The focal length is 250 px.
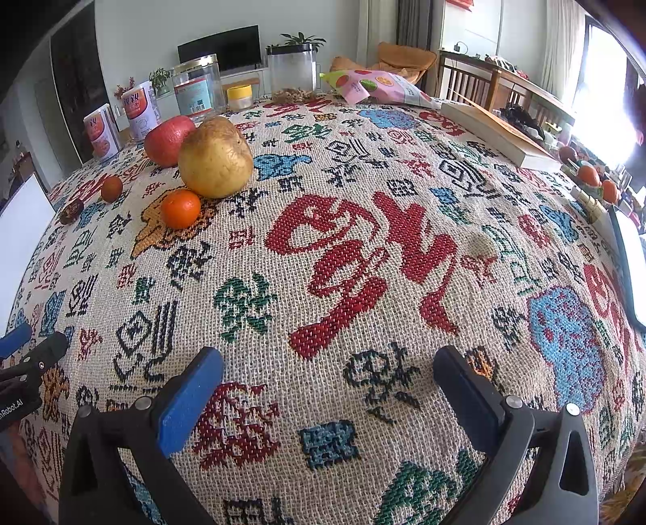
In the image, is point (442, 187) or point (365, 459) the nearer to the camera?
point (365, 459)

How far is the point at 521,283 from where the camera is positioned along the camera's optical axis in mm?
130

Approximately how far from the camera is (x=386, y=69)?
144.7 centimetres

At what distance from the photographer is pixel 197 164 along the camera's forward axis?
142 mm

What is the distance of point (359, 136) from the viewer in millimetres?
251

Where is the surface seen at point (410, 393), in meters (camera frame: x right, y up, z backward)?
(0.038, -0.052, -0.099)

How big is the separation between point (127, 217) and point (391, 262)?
24.4 cm

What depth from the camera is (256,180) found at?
0.656 feet

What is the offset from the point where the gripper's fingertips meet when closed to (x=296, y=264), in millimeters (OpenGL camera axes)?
(-18, 44, -13)

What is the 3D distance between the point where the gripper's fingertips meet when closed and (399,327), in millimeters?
39

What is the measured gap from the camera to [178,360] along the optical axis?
107 mm

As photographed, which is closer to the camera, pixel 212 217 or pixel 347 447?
pixel 347 447

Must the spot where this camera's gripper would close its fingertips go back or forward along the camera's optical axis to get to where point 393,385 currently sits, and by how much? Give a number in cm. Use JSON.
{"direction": "back", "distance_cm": 2.7}

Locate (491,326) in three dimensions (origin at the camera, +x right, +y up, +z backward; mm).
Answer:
(92, -27, -115)

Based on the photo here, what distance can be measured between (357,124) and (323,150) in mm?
95

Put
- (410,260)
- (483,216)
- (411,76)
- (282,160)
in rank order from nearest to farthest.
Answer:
(410,260), (483,216), (282,160), (411,76)

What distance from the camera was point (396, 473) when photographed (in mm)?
77

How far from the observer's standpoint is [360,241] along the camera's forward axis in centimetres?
15.2

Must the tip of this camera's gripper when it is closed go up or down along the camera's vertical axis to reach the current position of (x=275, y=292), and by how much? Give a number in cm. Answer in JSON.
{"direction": "up", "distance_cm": 2.9}

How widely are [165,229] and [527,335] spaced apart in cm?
26.4

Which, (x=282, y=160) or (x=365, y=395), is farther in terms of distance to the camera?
(x=282, y=160)

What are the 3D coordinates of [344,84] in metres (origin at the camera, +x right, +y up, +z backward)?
(0.031, 0.323, -0.323)

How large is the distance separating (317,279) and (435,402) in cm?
8.8

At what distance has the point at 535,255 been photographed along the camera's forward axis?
0.480ft

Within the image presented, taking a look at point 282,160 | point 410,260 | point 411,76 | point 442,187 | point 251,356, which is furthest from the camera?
point 411,76

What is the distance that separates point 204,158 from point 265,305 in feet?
0.36

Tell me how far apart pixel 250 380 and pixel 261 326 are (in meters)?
0.03
